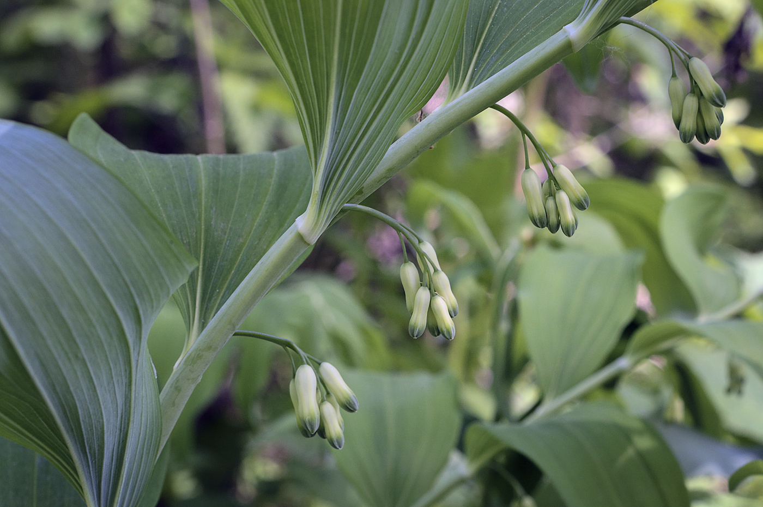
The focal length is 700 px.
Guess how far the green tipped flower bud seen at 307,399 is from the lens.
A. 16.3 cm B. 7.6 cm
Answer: A
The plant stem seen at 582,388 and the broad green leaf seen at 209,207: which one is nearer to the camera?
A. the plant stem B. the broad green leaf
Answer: B
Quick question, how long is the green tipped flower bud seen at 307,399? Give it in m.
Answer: 0.017 m
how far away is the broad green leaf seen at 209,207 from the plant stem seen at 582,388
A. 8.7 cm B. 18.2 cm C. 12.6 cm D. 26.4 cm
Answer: B
